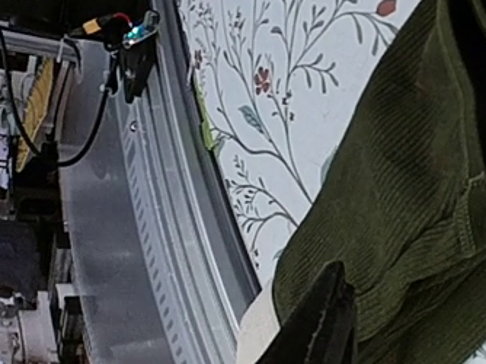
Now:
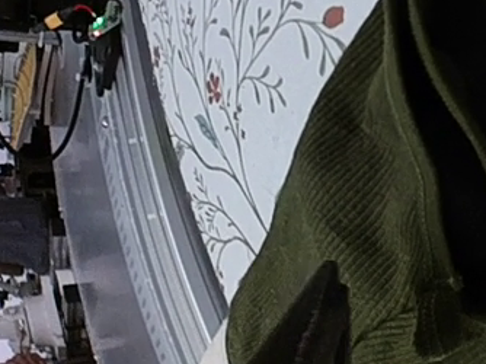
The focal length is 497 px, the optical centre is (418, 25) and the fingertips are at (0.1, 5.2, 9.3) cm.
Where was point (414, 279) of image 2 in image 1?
[453, 187]
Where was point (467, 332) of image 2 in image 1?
out of view
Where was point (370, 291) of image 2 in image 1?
[416, 203]
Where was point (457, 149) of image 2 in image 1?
out of view
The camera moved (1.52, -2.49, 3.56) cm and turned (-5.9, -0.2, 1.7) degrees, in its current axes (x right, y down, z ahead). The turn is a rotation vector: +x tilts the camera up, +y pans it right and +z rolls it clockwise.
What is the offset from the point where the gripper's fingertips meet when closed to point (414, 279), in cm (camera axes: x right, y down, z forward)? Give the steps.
Same point in image 1: (453, 187)
Lens distortion: too large to triangulate
Estimated depth ≈ 10.0 cm
Right of the camera ≈ -0.1 cm
Down from the camera ≈ 5.6 cm
From the fingertips = (right, down, depth) - fingertips = (-0.1, 5.6, 10.0) - (0.1, 5.2, 9.3) = (-0.2, 0.4, 0.7) cm
Would the fingertips close on that exact spot? yes
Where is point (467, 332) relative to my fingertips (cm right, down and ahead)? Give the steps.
Same point in image 1: out of view, so can't triangulate
Estimated depth ≈ 9.4 cm
Right of the camera ≈ 1.1 cm
Down from the camera ≈ 6.7 cm
From the fingertips = (right, down, depth) - fingertips = (1.1, 6.7, 9.4) - (0.1, 5.2, 9.3) = (1.0, 1.5, 0.1) cm
Would the fingertips close on that exact spot? maybe
